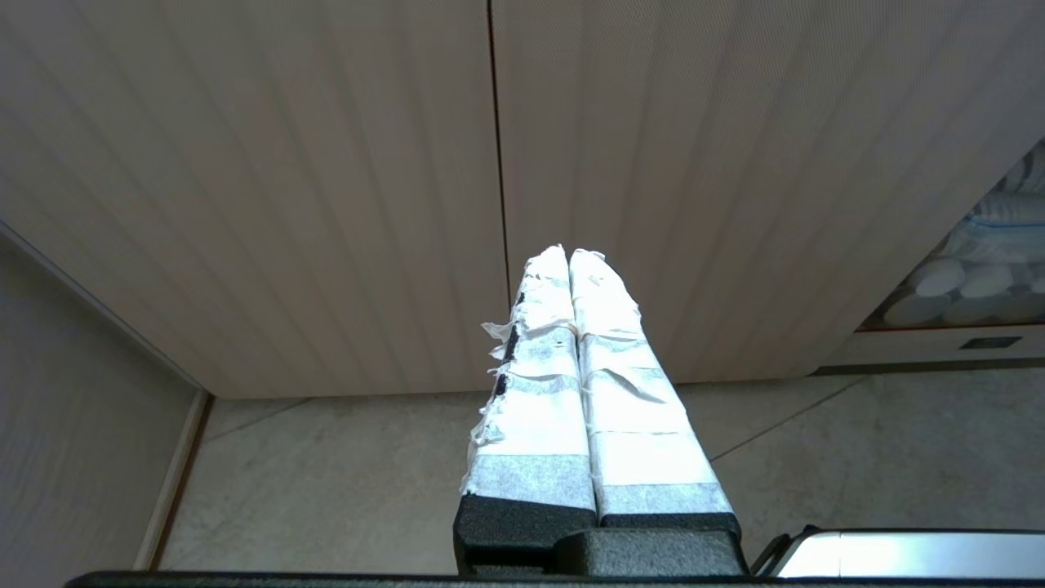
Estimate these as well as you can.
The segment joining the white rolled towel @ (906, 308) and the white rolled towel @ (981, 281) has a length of three inches.
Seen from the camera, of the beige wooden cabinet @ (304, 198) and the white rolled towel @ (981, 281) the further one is the white rolled towel.
